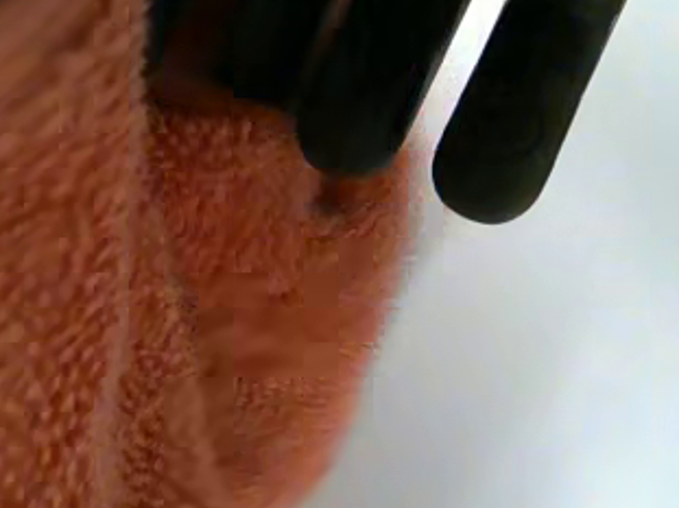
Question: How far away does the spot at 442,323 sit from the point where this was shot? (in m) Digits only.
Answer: 0.199

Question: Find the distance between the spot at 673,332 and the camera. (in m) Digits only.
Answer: 0.233

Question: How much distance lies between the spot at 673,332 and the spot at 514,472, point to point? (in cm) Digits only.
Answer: 7.0

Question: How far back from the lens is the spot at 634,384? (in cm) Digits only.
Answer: 21.9

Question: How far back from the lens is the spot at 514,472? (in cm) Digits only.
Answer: 19.0

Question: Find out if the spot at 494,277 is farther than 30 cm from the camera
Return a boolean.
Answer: false

